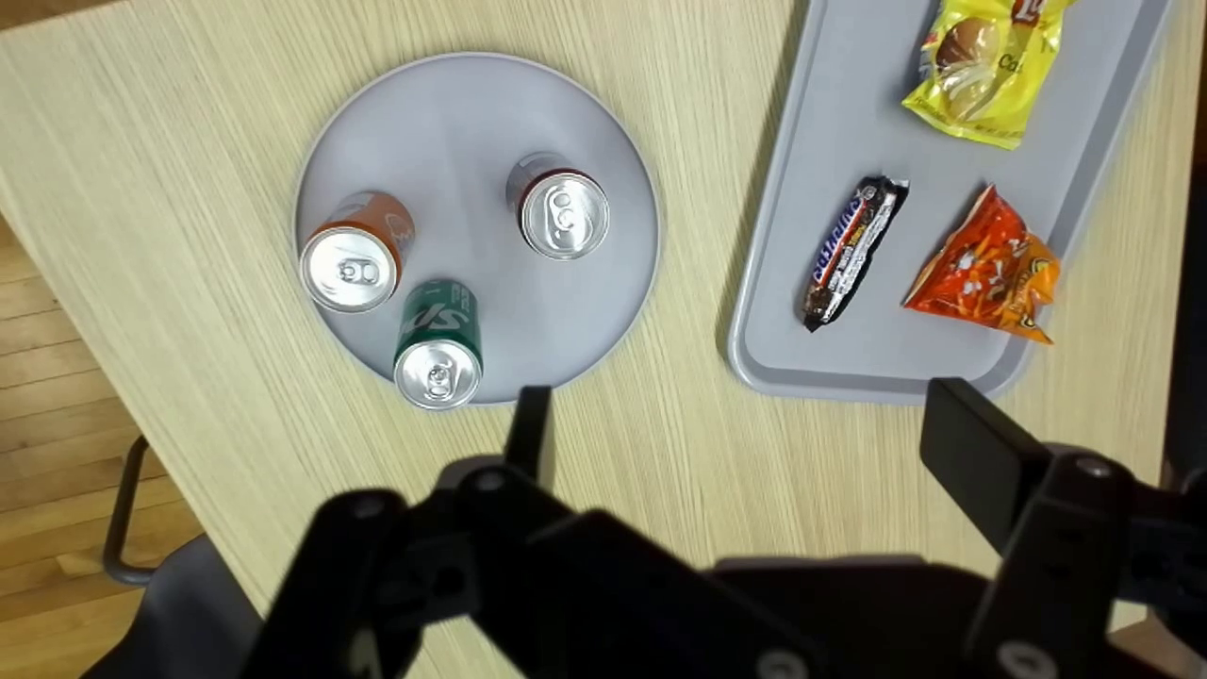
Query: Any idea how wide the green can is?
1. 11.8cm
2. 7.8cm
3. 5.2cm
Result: 3
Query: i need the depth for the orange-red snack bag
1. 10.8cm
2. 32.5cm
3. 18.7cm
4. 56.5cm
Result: 4
